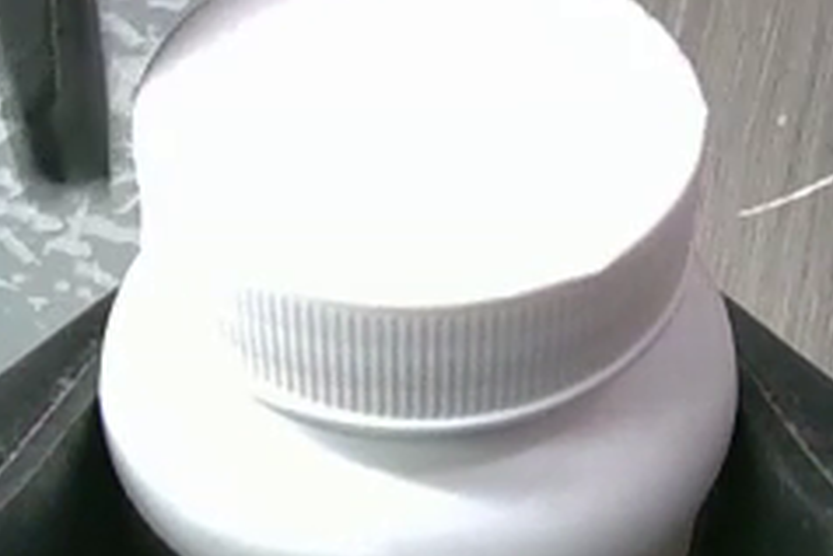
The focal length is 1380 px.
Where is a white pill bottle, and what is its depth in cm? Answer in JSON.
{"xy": [418, 347], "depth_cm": 8.0}
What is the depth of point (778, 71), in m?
0.391
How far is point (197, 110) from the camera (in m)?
0.091
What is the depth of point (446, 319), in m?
0.079
